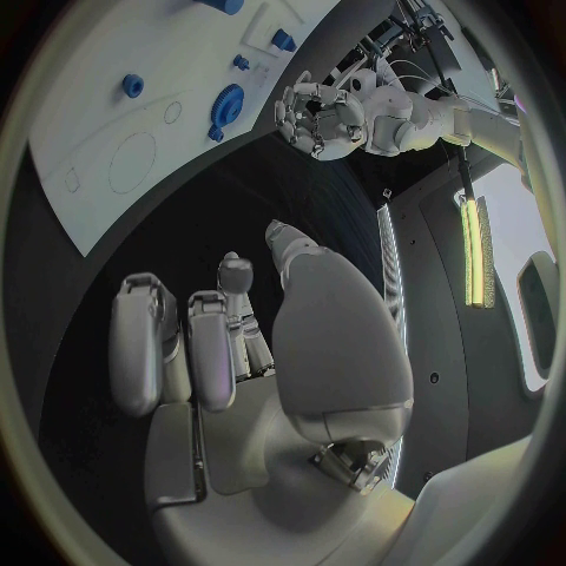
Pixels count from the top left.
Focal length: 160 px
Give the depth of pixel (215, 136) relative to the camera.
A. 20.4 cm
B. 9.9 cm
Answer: A. 20.4 cm
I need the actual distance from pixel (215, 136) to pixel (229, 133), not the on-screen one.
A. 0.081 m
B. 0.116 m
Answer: A. 0.081 m
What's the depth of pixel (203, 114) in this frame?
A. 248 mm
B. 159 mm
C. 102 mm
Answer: B. 159 mm
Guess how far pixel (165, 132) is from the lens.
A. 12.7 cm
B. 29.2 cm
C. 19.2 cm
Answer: A. 12.7 cm
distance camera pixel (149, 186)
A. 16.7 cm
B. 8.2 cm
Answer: A. 16.7 cm
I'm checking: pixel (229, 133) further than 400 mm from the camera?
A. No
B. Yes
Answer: A. No
